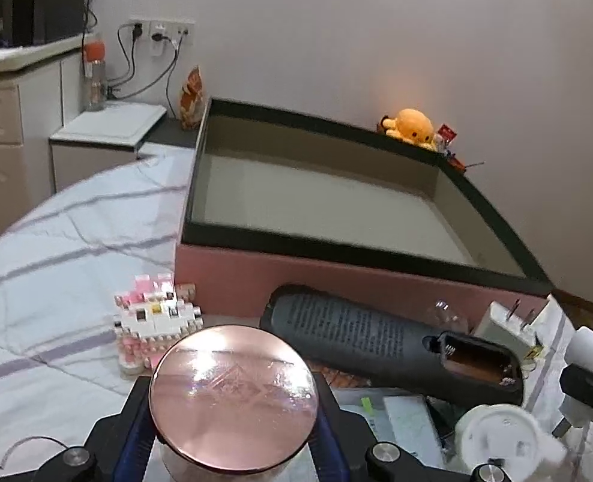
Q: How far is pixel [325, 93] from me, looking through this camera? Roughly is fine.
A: The camera is 52 inches from pixel [325, 93].
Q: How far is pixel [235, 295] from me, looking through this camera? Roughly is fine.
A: The camera is 8 inches from pixel [235, 295].
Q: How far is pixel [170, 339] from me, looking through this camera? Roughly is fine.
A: The camera is 6 inches from pixel [170, 339].
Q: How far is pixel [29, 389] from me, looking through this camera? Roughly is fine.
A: The camera is 5 inches from pixel [29, 389].
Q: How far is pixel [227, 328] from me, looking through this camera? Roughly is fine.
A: The camera is 4 inches from pixel [227, 328].
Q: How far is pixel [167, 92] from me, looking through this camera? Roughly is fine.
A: The camera is 49 inches from pixel [167, 92].
